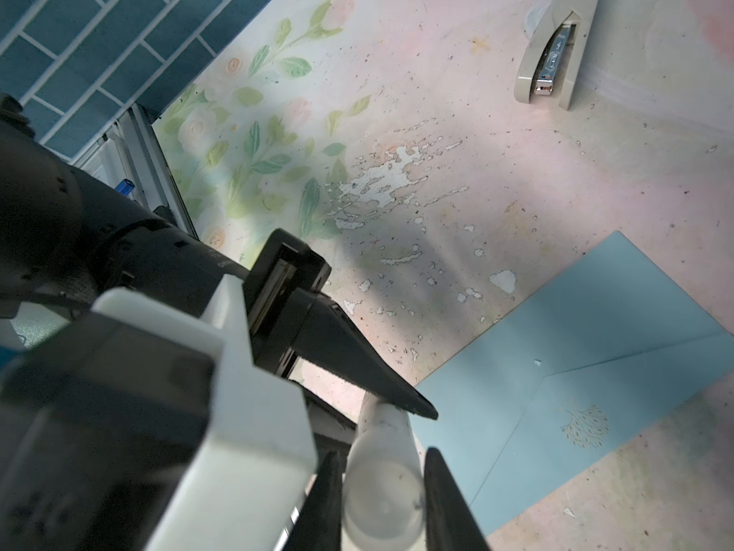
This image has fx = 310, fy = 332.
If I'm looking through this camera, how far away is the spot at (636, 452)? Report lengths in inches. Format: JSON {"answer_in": 8.0}
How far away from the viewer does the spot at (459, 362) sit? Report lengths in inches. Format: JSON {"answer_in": 10.1}
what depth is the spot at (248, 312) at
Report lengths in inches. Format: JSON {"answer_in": 4.5}
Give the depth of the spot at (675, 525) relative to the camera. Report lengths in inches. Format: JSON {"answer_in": 7.4}
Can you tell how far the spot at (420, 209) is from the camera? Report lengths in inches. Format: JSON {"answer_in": 11.9}
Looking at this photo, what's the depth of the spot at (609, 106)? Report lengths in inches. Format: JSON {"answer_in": 10.3}
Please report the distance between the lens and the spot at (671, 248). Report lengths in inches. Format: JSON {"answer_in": 8.8}
